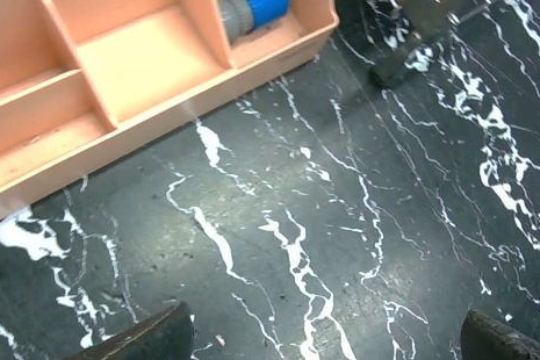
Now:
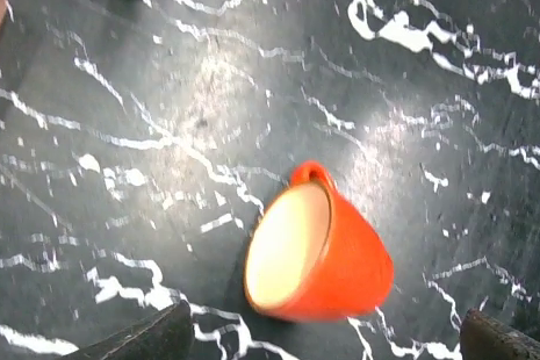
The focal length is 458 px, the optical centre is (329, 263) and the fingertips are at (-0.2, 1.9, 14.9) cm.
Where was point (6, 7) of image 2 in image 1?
[316, 56]
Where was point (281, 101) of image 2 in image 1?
[423, 188]
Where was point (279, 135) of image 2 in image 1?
[412, 204]
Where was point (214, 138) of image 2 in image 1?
[377, 182]
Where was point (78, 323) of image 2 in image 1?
[241, 232]
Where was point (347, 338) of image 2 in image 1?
[386, 352]
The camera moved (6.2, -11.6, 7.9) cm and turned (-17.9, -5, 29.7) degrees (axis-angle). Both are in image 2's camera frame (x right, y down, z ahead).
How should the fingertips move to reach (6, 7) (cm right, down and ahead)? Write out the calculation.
Match in image 1: (316, 56)
Lens distortion: small
Corrected for the turn = (316, 56) rotated by (17.9, 5, -29.7) degrees = (193, -108)
Parallax in x = 193 - 6 = 187 px
Pixels from centre = 193 - 329 = -136 px
Depth = (focal length * move right - pixels from centre * move ahead) / parallax = (458 * 6.2 - (-136) * 7.9) / 187 = (2839.6 - (-1074.4)) / 187 = 3914 / 187 = 20.9 cm
Right of the camera: about -15.0 cm
Down from the camera: about -11.9 cm
From the fingertips = (right, down, depth) - fingertips = (-15.0, -11.9, 20.9) - (-0.2, 1.9, 14.9) = (-14.8, -13.8, 6.0) cm
Is that point where the fingertips would close? no
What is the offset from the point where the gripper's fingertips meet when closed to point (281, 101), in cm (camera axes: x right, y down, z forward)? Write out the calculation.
Match in image 1: (423, 188)
Lens distortion: small
Corrected for the turn = (423, 188) rotated by (17.9, 5, -29.7) degrees = (381, -24)
Parallax in y = -24 - 101 = -125 px
Pixels from centre = -24 - 263 = -287 px
Depth = (focal length * move down - pixels from centre * move ahead) / parallax = (458 * (-11.6) - (-287) * 7.9) / (-125) = (-5312.8 - (-2267.3)) / (-125) = -3045.5 / (-125) = 24.4 cm
Right of the camera = (x - centre x) * depth / focal length = (281 - 329) * 24.4 / 458 = -2.6 cm
Down from the camera = (y - centre y) * depth / focal length = (101 - 263) * 24.4 / 458 = -8.6 cm
From the fingertips = (right, down, depth) - fingertips = (-2.6, -8.6, 24.4) - (-0.2, 1.9, 14.9) = (-2.4, -10.5, 9.5) cm
Is that point where the fingertips would close? no
